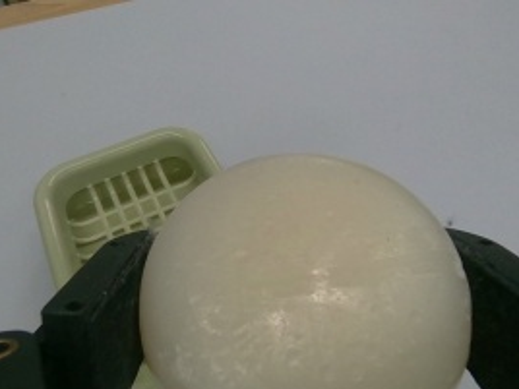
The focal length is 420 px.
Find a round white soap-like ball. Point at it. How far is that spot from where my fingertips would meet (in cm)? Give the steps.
Where the fingertips would meet: at (287, 260), depth ≈ 11.4 cm
Round white soap-like ball: at (306, 304), depth ≈ 7.0 cm
Forward = object depth - fingertip depth = 7.0 - 11.4 = -4.4 cm
Right of the fingertips ≈ 0.0 cm
Down from the fingertips ≈ 0.5 cm
Straight-line distance = √(forward² + right² + down²) = √((-4.4)² + 0.0² + 0.5²) = 4.4 cm
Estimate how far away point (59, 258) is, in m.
0.175
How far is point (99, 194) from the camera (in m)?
0.210
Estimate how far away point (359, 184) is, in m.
0.082
